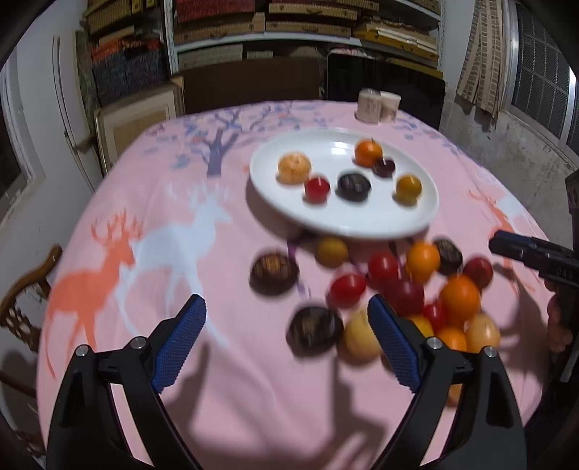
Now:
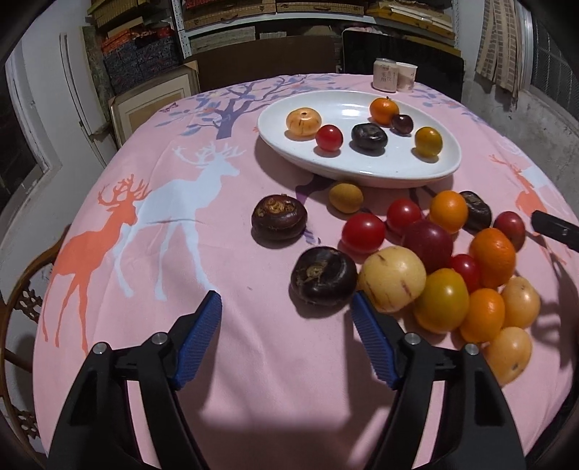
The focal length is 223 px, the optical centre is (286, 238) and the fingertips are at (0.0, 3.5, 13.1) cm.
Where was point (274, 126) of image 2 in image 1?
[266, 170]
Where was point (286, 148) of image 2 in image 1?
[277, 198]
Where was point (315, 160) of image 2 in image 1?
[304, 214]
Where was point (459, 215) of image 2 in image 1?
[431, 266]
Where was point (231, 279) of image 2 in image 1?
[235, 328]
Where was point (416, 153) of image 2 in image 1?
[396, 200]
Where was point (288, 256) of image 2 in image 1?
[284, 308]
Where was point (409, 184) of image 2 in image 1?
[389, 237]
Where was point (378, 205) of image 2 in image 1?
[360, 256]
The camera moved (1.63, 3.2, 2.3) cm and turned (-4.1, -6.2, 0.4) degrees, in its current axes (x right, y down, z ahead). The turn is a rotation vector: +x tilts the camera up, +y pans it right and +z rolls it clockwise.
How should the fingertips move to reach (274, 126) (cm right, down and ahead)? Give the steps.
Match in image 1: (266, 170)
Lens distortion: too large to triangulate
Depth ≈ 25.5 cm
Right of the camera ≈ -1.4 cm
Down from the camera ≈ -14.1 cm
From the fingertips = (right, down, depth) - fingertips = (-1.4, -14.1, 25.5) - (0.0, 3.5, 13.1) = (-1.4, -17.6, 12.4) cm
Between the fingers? no
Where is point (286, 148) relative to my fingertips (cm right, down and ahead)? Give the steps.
Match in image 1: (277, 198)
Lens distortion: too large to triangulate
Depth ≈ 18.8 cm
Right of the camera ≈ 0.0 cm
Down from the camera ≈ -8.1 cm
From the fingertips = (right, down, depth) - fingertips = (0.0, -8.1, 18.8) - (0.0, 3.5, 13.1) = (0.0, -11.6, 5.7) cm
Between the fingers? no
